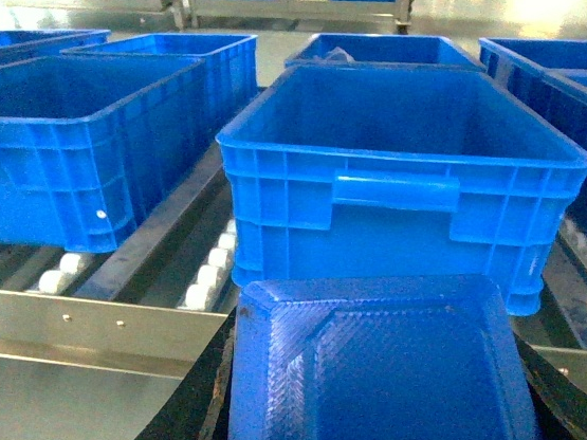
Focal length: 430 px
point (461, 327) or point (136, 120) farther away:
point (136, 120)
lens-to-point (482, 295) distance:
2.7 inches
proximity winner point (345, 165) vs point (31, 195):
point (345, 165)
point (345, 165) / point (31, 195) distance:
14.4 inches
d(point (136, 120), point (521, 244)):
18.3 inches
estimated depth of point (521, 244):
14.4 inches
